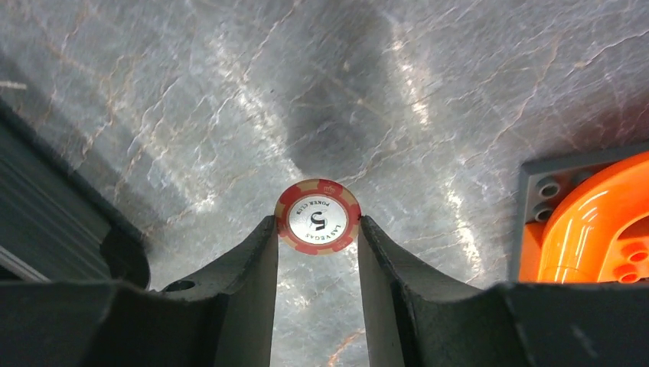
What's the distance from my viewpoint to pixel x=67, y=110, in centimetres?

15.3

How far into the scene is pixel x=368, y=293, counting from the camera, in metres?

0.108

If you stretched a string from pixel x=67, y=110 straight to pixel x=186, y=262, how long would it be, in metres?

0.112

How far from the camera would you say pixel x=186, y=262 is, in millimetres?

219

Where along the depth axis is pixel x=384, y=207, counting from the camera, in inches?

7.2

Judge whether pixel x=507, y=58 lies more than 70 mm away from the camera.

Yes

